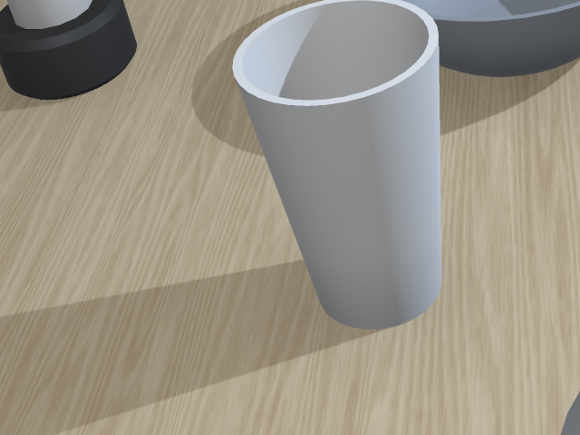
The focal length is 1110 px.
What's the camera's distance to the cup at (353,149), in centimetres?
33.6 centimetres.

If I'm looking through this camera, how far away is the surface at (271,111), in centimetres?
33.5 centimetres.

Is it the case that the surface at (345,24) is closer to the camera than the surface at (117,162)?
Yes.

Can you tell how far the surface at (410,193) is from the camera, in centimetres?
35.6 centimetres.

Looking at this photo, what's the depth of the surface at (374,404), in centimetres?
36.7 centimetres.

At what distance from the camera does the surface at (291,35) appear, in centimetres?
37.5 centimetres.

